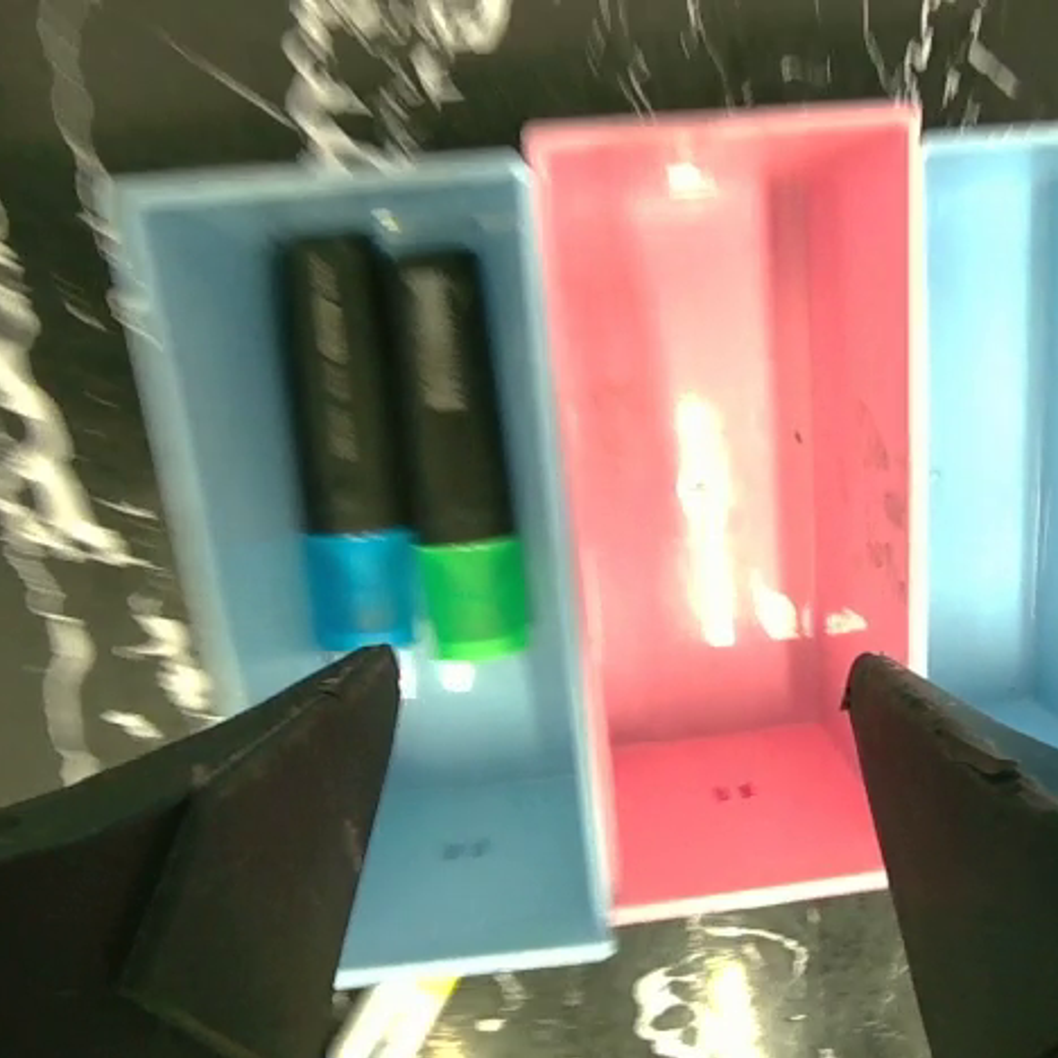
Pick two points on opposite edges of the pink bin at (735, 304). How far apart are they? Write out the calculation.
Actual size ≈ 16.7 cm
Edge pixels: (719, 115), (767, 900)
Size in the image = √((767 - 719)² + (900 - 115)²) = 786 px
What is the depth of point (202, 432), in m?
0.173
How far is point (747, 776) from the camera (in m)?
0.247
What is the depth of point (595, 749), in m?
0.190
